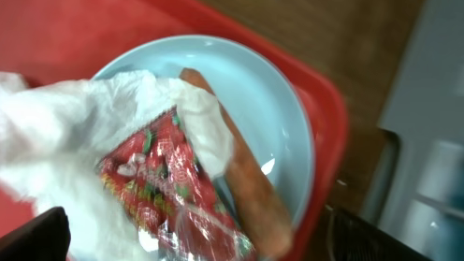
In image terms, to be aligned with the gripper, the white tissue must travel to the right.
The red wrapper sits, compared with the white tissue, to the right in the photo.
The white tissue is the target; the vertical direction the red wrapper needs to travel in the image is up.
